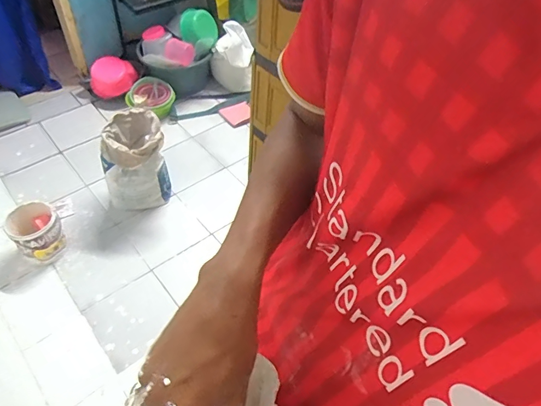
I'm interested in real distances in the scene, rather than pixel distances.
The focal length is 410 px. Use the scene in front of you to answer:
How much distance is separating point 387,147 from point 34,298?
65.31 inches

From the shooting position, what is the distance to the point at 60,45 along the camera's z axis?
2280 millimetres

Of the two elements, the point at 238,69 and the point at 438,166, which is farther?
the point at 238,69

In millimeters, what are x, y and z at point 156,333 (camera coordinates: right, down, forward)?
(-402, 460, 1455)

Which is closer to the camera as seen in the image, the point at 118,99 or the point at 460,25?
the point at 460,25

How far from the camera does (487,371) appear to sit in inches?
7.73

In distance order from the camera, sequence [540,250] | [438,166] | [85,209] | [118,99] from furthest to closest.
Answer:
[118,99], [85,209], [438,166], [540,250]

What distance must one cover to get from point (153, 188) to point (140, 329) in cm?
57.5

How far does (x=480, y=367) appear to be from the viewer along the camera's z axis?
200 millimetres

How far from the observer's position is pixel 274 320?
0.401 meters

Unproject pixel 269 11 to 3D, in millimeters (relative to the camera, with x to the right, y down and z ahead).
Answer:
(-2, -407, 881)

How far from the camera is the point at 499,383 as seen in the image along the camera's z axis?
19.1 cm

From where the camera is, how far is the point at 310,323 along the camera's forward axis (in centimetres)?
34.0

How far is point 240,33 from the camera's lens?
2.219 meters

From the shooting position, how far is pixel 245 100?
2241 mm

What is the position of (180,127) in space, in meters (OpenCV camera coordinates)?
(-0.449, -0.378, 2.063)

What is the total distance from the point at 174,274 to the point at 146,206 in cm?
33.5

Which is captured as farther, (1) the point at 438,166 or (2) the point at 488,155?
(1) the point at 438,166

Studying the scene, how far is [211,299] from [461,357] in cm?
16.9

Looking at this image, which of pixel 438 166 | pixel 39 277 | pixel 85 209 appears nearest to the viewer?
pixel 438 166

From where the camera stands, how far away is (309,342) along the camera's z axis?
0.344 m

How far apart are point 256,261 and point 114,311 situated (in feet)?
4.366

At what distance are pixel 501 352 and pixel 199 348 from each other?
0.183 metres
